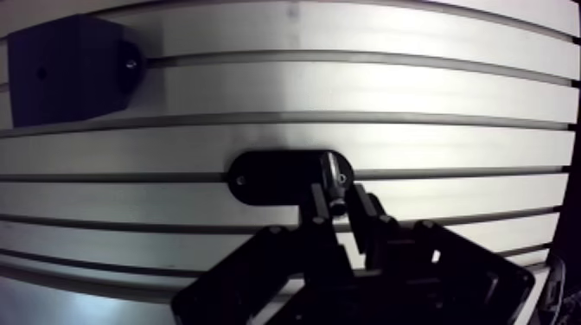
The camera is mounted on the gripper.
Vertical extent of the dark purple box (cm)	7.1
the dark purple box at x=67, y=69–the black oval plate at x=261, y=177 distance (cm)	17.2
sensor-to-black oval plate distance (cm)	26.8
